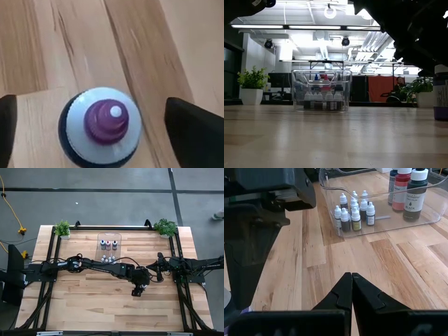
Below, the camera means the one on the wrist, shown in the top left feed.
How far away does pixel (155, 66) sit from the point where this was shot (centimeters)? 21.1 cm
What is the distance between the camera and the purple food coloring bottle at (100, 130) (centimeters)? 9.5 cm
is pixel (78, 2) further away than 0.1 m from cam Yep
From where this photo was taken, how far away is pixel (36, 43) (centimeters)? 20.3 cm
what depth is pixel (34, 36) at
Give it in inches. 8.0 in
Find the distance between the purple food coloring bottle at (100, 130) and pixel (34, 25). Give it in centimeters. 13.9 cm
